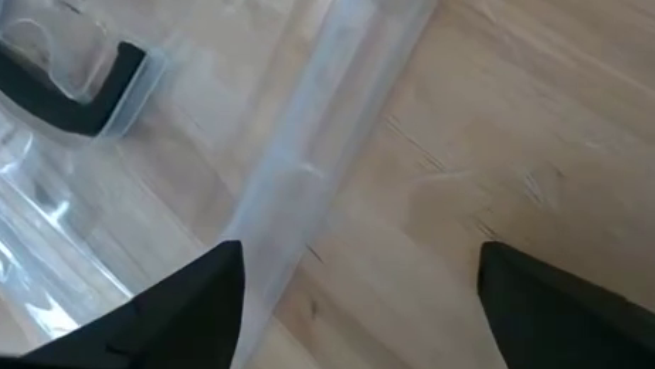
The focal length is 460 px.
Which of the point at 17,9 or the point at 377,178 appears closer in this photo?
the point at 377,178

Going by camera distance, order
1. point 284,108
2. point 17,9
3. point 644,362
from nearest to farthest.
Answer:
point 644,362
point 284,108
point 17,9

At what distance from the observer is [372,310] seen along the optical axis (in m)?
0.095

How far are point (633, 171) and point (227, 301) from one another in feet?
0.239

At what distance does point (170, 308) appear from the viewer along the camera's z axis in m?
0.068

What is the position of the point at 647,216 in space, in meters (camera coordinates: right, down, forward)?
(0.052, 0.005, 0.075)

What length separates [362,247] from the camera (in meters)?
0.096

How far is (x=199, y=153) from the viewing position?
0.117 meters

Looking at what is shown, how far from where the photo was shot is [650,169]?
0.075 meters

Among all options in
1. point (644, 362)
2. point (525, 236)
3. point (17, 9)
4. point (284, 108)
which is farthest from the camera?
point (17, 9)

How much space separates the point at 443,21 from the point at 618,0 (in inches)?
1.17

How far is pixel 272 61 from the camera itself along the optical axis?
0.107 metres

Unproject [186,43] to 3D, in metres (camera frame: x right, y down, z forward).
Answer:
(-0.036, -0.036, 0.119)

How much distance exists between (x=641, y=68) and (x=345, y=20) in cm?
5.6

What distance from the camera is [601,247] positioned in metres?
0.078

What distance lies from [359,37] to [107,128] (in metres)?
0.079

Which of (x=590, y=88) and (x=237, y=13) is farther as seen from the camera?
(x=237, y=13)

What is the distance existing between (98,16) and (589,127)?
0.131 metres

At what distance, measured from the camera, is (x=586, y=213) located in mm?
79

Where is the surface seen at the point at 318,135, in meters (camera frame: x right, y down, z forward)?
(-0.002, -0.011, 0.101)

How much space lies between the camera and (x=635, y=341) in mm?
61

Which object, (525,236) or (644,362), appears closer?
(644,362)

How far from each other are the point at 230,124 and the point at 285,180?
20 mm
